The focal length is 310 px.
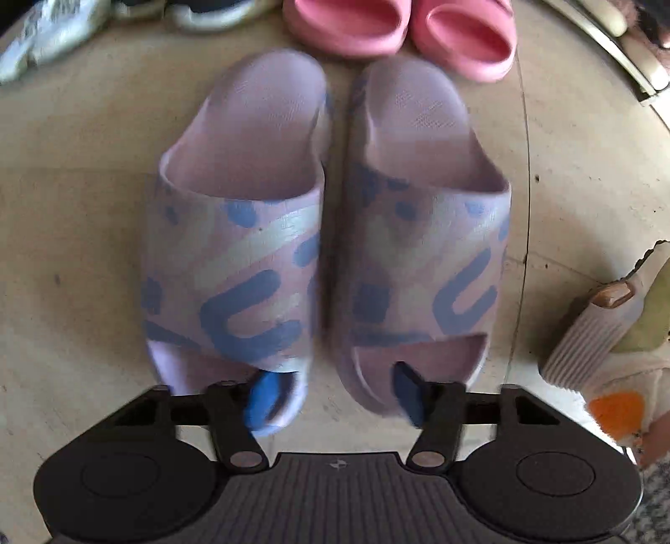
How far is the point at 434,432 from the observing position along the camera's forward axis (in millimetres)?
65

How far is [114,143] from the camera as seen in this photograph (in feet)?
0.487

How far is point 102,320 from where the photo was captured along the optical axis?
15.7 centimetres

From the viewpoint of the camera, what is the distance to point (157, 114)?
0.152 metres

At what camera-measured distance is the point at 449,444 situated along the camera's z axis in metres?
0.061

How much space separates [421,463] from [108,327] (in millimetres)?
197

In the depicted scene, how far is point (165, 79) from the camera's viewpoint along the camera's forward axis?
0.493ft

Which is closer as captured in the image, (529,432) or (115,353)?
(529,432)

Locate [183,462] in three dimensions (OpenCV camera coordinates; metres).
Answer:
(-0.032, 0.035, 0.051)

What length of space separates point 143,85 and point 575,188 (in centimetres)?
35.4

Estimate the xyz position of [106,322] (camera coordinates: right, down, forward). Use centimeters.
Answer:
(-15.2, 1.9, 15.8)

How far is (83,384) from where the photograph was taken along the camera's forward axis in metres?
0.157

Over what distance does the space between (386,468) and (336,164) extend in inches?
6.35

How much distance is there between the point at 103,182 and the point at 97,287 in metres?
0.070

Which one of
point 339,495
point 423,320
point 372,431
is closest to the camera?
point 339,495

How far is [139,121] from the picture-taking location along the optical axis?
0.150 metres

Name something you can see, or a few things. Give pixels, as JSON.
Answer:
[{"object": "tiled floor", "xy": [71, 234]}]
